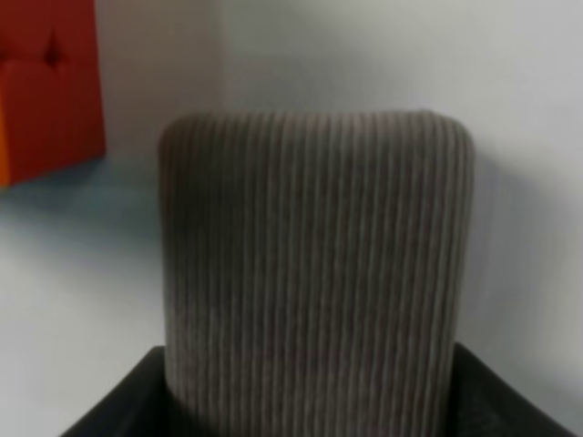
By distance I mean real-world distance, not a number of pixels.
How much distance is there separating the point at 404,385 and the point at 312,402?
0.049ft

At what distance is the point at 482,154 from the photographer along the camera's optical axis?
0.124 metres

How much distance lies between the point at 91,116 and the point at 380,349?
0.239 ft

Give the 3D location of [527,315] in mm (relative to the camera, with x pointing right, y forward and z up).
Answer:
(57, 136, -23)

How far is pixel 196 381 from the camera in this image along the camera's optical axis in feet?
0.291

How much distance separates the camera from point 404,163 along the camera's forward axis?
0.081 metres

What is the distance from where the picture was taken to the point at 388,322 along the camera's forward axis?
8.6cm

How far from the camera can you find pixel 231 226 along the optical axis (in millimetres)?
83

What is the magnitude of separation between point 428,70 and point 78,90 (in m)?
0.071

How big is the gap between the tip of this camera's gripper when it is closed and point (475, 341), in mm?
46

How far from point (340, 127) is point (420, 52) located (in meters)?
0.048

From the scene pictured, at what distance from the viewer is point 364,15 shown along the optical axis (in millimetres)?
118

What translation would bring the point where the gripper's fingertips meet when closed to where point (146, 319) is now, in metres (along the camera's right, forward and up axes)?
(-0.040, 0.020, 0.005)

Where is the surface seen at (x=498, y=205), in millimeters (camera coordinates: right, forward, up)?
(47, 128, 3)

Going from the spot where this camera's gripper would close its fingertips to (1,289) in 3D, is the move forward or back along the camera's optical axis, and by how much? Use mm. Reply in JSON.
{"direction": "forward", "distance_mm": 23}

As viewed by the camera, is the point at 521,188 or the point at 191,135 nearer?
the point at 191,135

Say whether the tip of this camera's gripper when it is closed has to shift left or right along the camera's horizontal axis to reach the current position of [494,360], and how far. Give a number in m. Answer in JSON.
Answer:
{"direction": "right", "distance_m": 0.047}

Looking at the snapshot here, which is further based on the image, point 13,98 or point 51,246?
point 51,246

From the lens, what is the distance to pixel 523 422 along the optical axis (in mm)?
76

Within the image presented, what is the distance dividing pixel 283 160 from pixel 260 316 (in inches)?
0.97

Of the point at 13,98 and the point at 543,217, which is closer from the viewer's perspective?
the point at 13,98

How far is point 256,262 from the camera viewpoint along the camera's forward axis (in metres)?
0.084

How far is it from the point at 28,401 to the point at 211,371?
9.2cm

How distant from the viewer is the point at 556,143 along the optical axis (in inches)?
4.87

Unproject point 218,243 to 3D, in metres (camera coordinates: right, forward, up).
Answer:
(-0.011, 0.084, -0.004)
